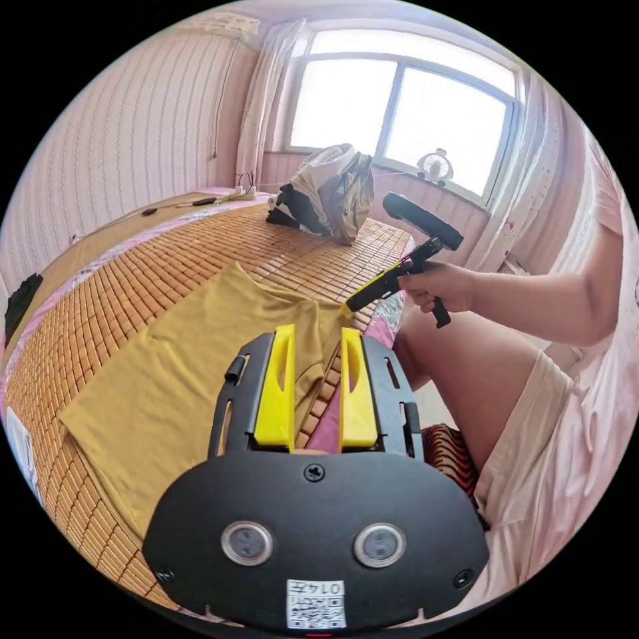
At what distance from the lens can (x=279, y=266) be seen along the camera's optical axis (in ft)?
1.598

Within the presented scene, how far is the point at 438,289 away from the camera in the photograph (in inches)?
9.28

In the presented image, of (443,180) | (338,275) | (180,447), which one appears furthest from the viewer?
(443,180)

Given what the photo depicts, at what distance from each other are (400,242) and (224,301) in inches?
33.50

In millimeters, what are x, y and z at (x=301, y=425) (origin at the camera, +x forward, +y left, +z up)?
(222, 27, -130)

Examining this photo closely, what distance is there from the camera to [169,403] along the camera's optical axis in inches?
7.69

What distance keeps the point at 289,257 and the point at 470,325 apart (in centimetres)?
49.2

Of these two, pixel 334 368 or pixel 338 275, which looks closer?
pixel 334 368

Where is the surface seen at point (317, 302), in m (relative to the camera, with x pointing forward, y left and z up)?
(0.386, 0.010, 0.048)

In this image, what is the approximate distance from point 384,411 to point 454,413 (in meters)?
0.314

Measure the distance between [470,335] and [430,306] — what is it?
0.343ft

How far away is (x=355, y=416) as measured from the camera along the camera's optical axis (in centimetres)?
6.8

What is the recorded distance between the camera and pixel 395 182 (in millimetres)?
1319

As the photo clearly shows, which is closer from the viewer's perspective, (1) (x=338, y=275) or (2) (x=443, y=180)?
(1) (x=338, y=275)

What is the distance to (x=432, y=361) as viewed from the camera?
330 millimetres

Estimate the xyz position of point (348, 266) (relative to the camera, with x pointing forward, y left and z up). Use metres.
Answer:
(0.548, -0.079, 0.179)

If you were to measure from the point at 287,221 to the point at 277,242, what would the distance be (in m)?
0.205

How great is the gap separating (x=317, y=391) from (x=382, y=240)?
79.0 cm

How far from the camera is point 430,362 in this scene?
1.101 ft

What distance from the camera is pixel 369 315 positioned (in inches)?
15.82

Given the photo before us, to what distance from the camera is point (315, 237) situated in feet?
2.240

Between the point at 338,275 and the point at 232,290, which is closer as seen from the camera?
the point at 232,290

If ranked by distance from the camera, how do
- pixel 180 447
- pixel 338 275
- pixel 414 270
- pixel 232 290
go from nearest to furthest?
pixel 180 447
pixel 414 270
pixel 232 290
pixel 338 275
